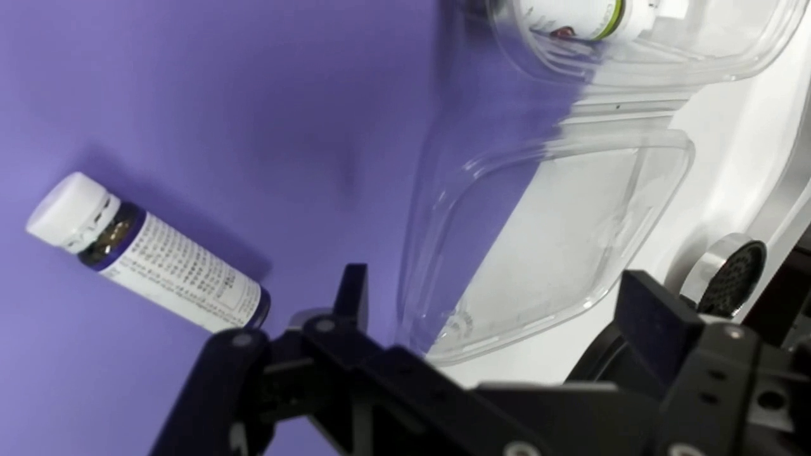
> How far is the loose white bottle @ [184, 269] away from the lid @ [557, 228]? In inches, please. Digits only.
8.5
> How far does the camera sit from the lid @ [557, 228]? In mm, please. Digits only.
289
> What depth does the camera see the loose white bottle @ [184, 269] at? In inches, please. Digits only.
6.1
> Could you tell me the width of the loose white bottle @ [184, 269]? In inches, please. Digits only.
0.9
